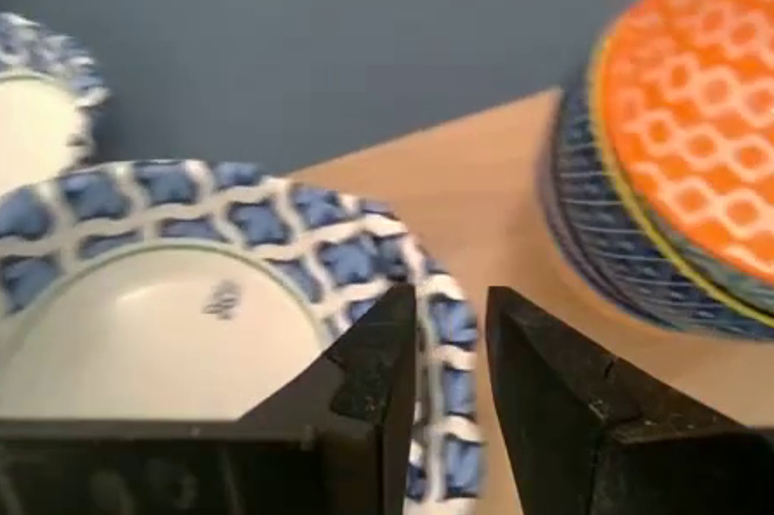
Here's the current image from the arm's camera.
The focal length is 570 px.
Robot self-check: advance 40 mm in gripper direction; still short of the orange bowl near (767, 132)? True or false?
True.

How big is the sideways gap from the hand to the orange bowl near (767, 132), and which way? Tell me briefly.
Something like 119 mm to the right.

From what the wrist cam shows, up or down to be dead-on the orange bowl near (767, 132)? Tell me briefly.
Up, in the camera frame.

